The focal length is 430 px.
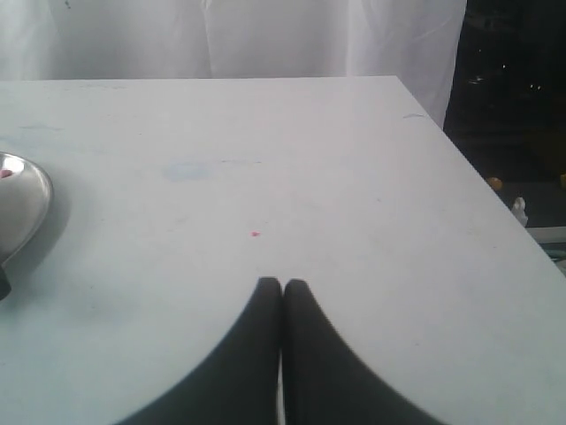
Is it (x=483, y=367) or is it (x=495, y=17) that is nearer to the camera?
(x=483, y=367)

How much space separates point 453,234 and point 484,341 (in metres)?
0.111

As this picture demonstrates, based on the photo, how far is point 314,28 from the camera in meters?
0.712

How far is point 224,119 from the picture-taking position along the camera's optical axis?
1.892 ft

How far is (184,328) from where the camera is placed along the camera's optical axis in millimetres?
313

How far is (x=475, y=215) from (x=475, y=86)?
1.579 metres

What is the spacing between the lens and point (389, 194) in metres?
0.442

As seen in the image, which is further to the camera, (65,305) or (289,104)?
(289,104)

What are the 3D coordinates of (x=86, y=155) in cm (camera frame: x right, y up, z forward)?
(-22.5, 4.4, 50.4)

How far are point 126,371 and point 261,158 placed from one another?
0.901ft

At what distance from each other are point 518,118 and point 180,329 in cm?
191.9

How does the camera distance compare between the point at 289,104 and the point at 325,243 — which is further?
the point at 289,104

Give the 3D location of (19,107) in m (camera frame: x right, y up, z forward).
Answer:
(-0.362, 0.119, 0.608)

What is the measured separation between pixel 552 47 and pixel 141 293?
187.5 centimetres

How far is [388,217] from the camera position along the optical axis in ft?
1.351

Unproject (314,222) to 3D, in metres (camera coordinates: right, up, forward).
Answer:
(0.030, -0.027, 0.405)

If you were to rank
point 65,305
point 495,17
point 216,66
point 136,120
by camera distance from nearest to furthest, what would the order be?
point 65,305, point 136,120, point 216,66, point 495,17

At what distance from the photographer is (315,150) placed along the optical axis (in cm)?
51.3

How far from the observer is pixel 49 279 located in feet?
1.150

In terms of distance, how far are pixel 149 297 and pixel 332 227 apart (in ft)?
0.551

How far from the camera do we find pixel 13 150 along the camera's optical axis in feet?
1.688

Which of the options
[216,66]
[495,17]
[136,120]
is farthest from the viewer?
[495,17]

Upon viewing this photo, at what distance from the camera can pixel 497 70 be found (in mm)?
1756
